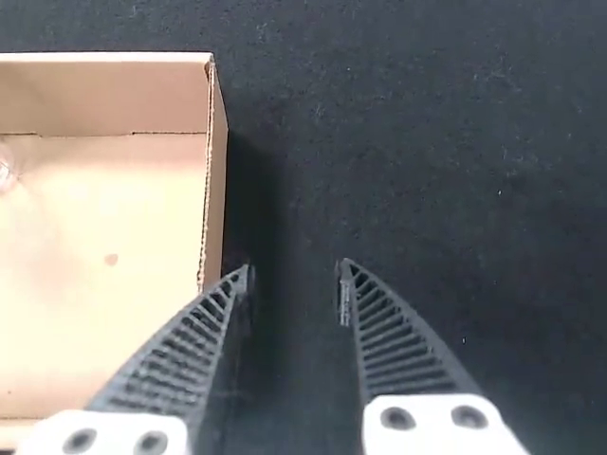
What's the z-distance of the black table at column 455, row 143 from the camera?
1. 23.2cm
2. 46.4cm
1. 23.2cm
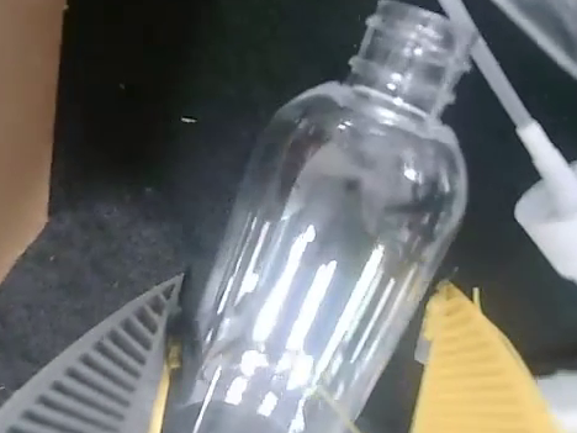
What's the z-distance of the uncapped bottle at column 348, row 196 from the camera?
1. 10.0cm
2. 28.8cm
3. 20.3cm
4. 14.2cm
1. 10.0cm
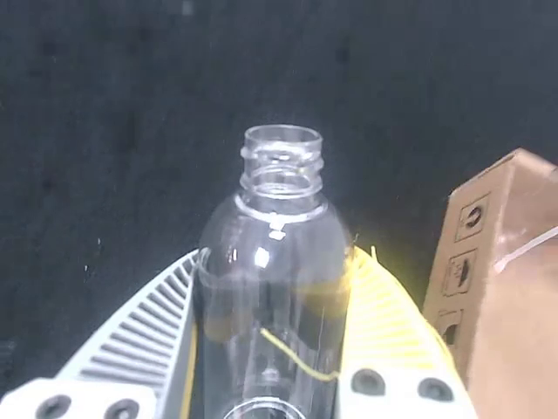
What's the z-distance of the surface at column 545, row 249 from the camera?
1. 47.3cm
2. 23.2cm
2. 23.2cm
